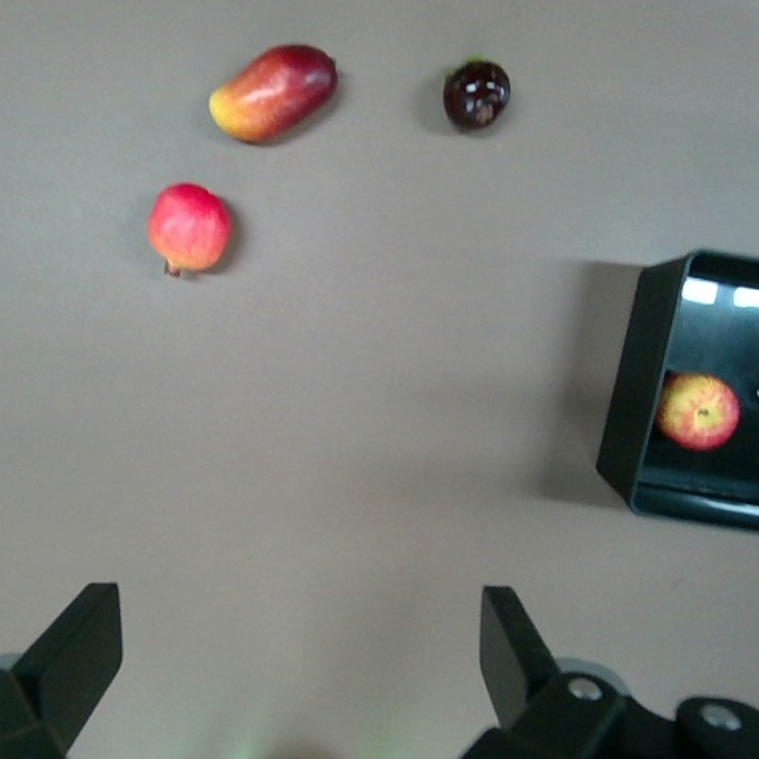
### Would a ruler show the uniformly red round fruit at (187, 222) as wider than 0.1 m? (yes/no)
no

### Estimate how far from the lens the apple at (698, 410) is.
about 0.570 m

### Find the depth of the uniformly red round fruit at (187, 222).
about 0.552 m

